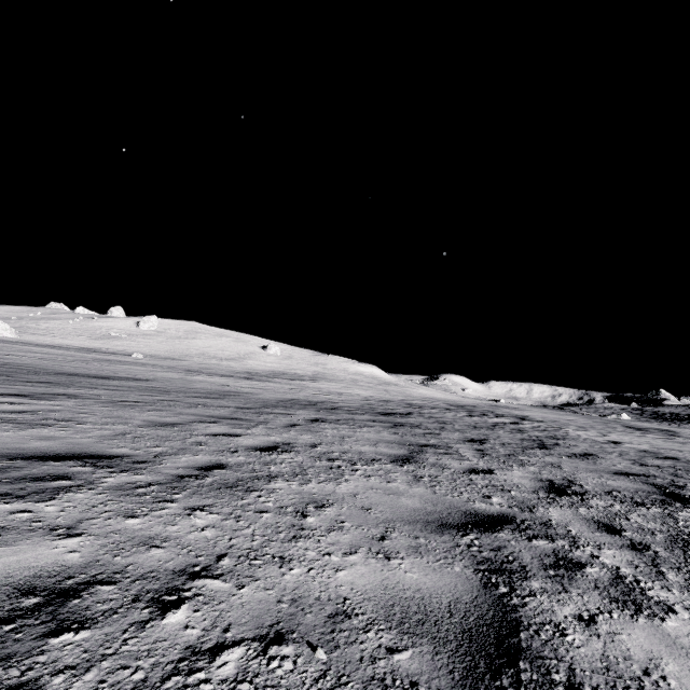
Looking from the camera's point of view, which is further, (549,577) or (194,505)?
(194,505)

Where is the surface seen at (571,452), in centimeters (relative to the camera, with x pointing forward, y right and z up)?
(912, 600, -283)

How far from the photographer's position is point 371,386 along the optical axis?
5175 cm

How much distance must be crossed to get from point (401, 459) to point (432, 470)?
61 cm

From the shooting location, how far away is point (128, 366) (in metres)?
25.0

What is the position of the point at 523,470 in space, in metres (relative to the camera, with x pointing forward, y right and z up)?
(5.86, 3.03, -2.13)

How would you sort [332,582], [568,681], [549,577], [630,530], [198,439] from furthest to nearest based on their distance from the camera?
1. [198,439]
2. [630,530]
3. [549,577]
4. [332,582]
5. [568,681]

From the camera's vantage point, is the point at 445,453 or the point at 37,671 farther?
the point at 445,453

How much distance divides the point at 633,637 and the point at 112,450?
15.5 ft

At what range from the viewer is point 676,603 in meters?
2.16

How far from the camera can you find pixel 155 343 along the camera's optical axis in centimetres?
5806

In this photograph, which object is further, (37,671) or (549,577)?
(549,577)

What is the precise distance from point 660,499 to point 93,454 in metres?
7.45

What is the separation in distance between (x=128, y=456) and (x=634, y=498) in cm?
661

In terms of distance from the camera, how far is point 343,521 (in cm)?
278

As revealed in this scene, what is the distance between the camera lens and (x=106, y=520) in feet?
7.45

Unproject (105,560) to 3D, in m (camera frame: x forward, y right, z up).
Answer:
(1.83, -1.28, -1.14)

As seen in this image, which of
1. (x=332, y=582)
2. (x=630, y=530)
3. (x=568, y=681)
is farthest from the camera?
(x=630, y=530)

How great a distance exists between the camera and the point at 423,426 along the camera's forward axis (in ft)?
36.1

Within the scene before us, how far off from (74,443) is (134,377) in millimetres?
14473

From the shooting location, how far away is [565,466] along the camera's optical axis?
682 centimetres

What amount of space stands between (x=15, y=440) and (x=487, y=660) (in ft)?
16.2

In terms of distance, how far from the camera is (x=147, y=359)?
131 feet
